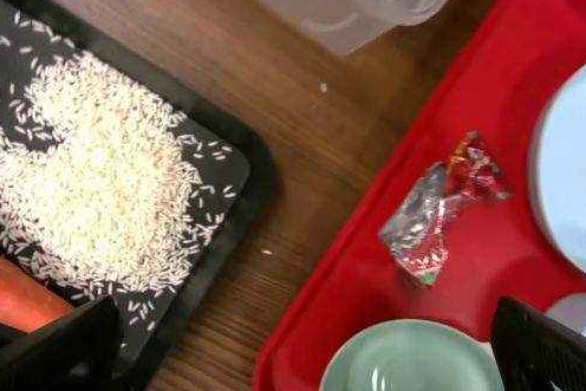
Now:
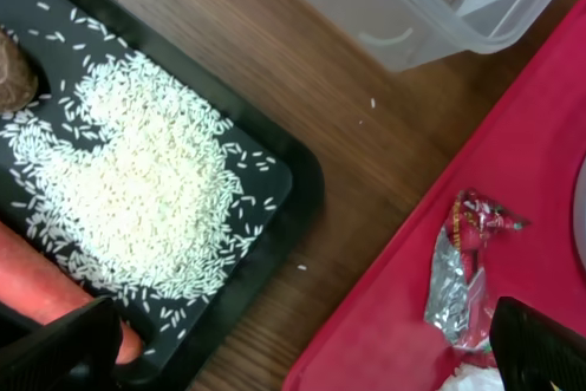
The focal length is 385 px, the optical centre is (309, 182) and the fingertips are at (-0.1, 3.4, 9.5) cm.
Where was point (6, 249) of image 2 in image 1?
out of view
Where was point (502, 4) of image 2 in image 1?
out of view
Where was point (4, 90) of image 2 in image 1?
out of view
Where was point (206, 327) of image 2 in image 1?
[174, 317]
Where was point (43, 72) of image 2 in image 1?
out of view
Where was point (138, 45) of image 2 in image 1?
[86, 45]
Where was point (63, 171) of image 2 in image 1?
[18, 173]
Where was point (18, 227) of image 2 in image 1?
out of view
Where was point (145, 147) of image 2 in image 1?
[100, 143]
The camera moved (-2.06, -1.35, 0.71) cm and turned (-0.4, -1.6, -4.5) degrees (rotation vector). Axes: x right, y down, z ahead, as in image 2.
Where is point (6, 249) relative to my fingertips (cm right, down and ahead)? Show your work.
In image 1: out of view, so can't triangulate
Depth by eye ≈ 19.4 cm
Right of the camera ≈ -15.5 cm
Down from the camera ≈ 3.5 cm
Offset = (right, down, depth) − fingertips = (-15.5, 3.5, 19.4) − (-0.1, 3.4, 9.5) = (-15.4, 0.1, 9.9) cm
Between the fingers? no
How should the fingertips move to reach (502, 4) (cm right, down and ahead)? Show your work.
In image 1: out of view, so can't triangulate
Depth by eye ≈ 19.0 cm
Right of the camera ≈ 9.7 cm
Down from the camera ≈ -8.9 cm
Offset = (right, down, depth) − fingertips = (9.7, -8.9, 19.0) − (-0.1, 3.4, 9.5) = (9.8, -12.3, 9.5) cm
Between the fingers? no
